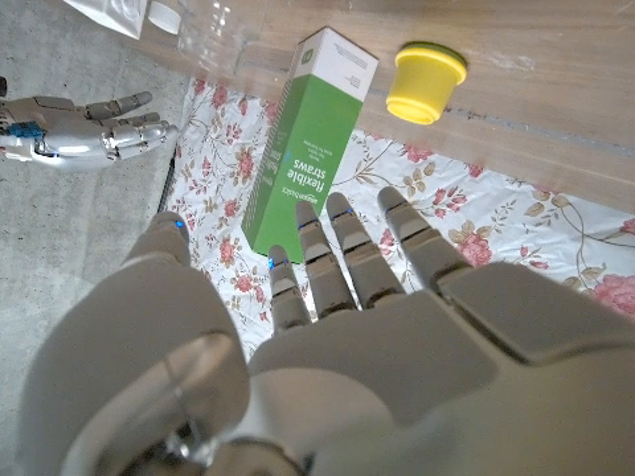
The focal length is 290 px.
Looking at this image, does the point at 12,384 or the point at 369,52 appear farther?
the point at 12,384

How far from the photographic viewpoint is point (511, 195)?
557 millimetres

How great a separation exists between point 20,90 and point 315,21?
0.796 m

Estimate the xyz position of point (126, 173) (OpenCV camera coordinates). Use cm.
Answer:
(-63.3, -19.5, 89.9)

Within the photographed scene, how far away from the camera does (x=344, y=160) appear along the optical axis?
683 mm

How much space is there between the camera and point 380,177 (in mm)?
652

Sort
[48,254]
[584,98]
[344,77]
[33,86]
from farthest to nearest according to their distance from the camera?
[48,254]
[33,86]
[344,77]
[584,98]

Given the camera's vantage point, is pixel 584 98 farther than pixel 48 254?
No

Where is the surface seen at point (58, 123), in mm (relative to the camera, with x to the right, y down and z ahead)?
(-300, -122, 306)

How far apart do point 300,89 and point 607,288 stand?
0.544m

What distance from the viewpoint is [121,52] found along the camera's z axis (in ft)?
2.489

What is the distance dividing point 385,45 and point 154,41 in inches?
22.06

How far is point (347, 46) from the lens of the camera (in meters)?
0.267

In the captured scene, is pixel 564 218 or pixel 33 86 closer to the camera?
pixel 564 218

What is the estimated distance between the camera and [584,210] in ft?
1.694

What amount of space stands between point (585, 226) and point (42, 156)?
754 millimetres

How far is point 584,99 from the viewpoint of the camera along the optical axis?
0.232 metres

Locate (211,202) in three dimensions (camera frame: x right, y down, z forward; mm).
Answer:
(-333, -99, 876)

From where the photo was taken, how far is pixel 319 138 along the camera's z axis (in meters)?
0.282

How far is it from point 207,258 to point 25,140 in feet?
2.106

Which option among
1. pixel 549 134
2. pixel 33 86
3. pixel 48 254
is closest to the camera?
pixel 549 134

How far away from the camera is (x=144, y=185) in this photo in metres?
0.970

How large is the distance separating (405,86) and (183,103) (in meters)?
0.965
